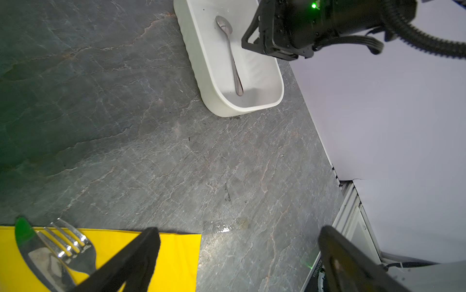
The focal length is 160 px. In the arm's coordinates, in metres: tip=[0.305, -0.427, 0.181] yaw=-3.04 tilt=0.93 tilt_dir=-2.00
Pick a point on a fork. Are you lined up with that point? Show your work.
Fork: at (80, 262)
Spot straight below the gripper: (166, 215)
Error right in the image ≈ -0.079 m
Error up in the image ≈ -0.037 m
Image right, in the arm's axes = (cos(yaw), sin(yaw)) = (cos(-3.04), sin(-3.04)) = (-0.995, -0.101)
Image up, in the arm's axes = (-sin(yaw), cos(yaw)) = (0.101, -0.995)
Move = error right × image right + error up × image up = -0.079 × (-0.995, -0.101) + (-0.037) × (0.101, -0.995) = (0.075, 0.045) m
Target = tip + move = (0.305, -0.427) + (0.075, 0.045) = (0.380, -0.382) m
Distance to move = √(0.075² + 0.045²) = 0.087 m
Lined up (within 0.02 m)? 0.087 ≥ 0.02, so no
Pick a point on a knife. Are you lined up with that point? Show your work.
Knife: at (46, 266)
Spot straight below the gripper: (166, 215)
Error right in the image ≈ -0.103 m
Error up in the image ≈ -0.036 m
Image right, in the arm's axes = (cos(yaw), sin(yaw)) = (cos(-3.04), sin(-3.04)) = (-0.995, -0.101)
Image up, in the arm's axes = (-sin(yaw), cos(yaw)) = (0.101, -0.995)
Move = error right × image right + error up × image up = -0.103 × (-0.995, -0.101) + (-0.036) × (0.101, -0.995) = (0.099, 0.046) m
Target = tip + move = (0.305, -0.427) + (0.099, 0.046) = (0.404, -0.381) m
Distance to move = √(0.099² + 0.046²) = 0.109 m
Lined up (within 0.02 m)? 0.109 ≥ 0.02, so no
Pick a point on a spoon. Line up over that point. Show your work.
Spoon: at (222, 22)
Spot straight below the gripper: (166, 215)
Error right in the image ≈ 0.064 m
Error up in the image ≈ 0.345 m
Image right, in the arm's axes = (cos(yaw), sin(yaw)) = (cos(-3.04), sin(-3.04)) = (-0.995, -0.101)
Image up, in the arm's axes = (-sin(yaw), cos(yaw)) = (0.101, -0.995)
Move = error right × image right + error up × image up = 0.064 × (-0.995, -0.101) + 0.345 × (0.101, -0.995) = (-0.029, -0.350) m
Target = tip + move = (0.305, -0.427) + (-0.029, -0.350) = (0.276, -0.777) m
Distance to move = √((-0.029)² + (-0.350)²) = 0.351 m
Lined up to begin with (within 0.02 m)? 0.351 ≥ 0.02, so no
